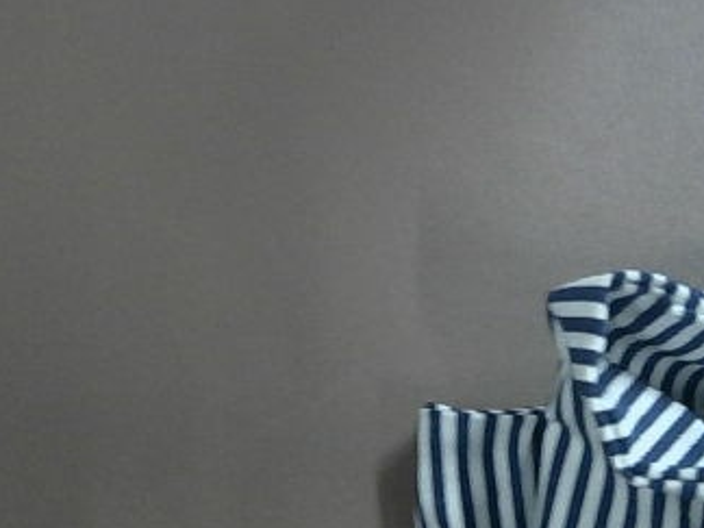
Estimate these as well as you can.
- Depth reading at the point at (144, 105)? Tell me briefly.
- About 10.9 inches.
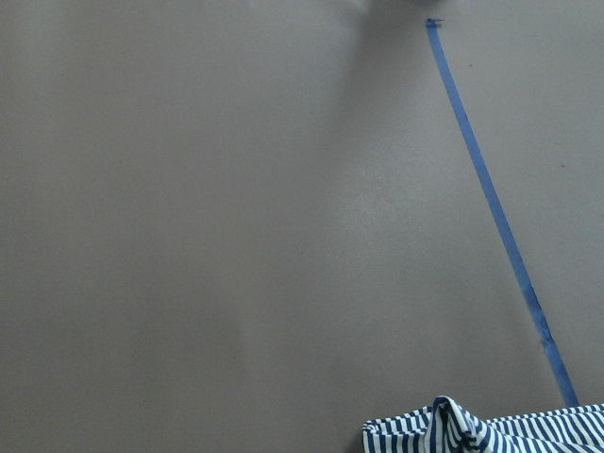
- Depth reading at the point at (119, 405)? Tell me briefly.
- About 10.0 inches.
